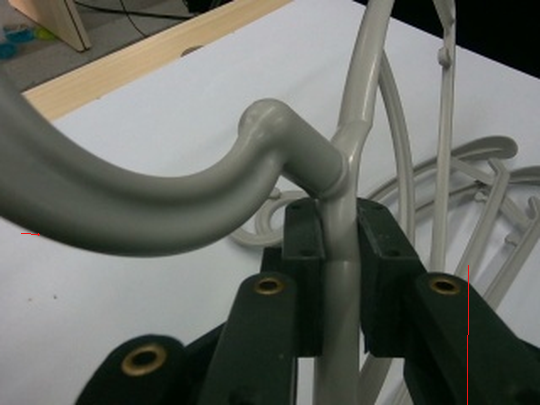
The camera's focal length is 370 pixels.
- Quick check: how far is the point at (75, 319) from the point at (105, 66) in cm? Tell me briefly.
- About 33.7 centimeters, straight-line.
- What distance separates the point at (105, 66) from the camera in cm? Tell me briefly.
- The camera is 47.9 centimeters from the point at (105, 66).
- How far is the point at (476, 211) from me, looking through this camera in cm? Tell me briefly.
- The point at (476, 211) sits about 32.1 centimeters away.
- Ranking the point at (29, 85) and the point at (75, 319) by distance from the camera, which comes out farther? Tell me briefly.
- That's the point at (29, 85).
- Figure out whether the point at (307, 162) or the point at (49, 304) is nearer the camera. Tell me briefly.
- The point at (307, 162) is nearer the lens.
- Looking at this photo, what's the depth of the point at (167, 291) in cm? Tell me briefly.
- 28.0 centimeters or so.
